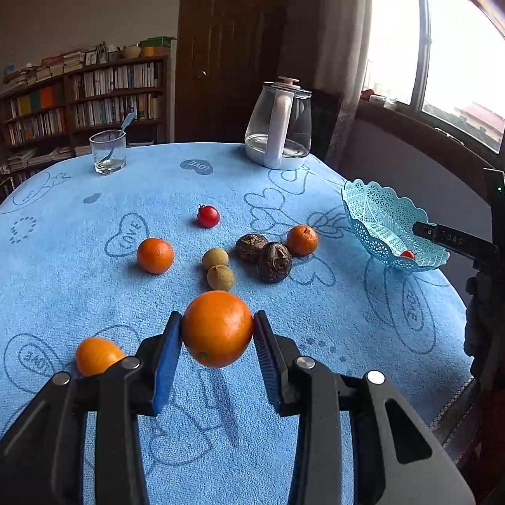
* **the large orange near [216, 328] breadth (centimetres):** 3.4
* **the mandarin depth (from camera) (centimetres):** 23.2
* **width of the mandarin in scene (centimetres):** 3.9
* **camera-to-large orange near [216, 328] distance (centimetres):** 10.3
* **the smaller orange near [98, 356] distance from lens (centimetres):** 14.9
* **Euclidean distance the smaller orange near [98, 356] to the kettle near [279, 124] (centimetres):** 42.9
